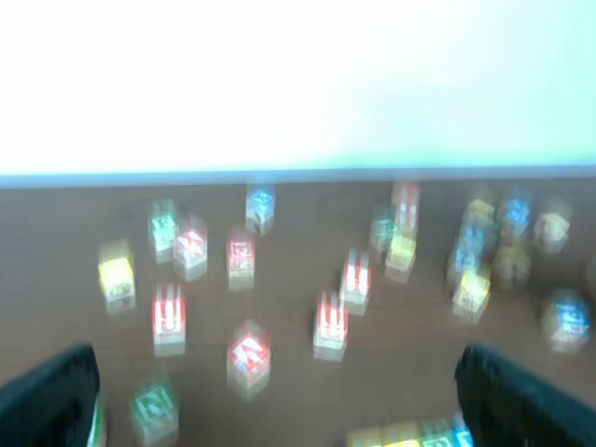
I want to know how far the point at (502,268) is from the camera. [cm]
Looks like 54cm.
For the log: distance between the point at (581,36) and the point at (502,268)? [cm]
About 44cm.
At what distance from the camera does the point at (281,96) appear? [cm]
Depth: 61cm.
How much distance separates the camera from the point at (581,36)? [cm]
It's about 69cm away.
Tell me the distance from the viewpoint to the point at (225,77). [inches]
Approximately 22in.
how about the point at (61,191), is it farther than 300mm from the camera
Yes
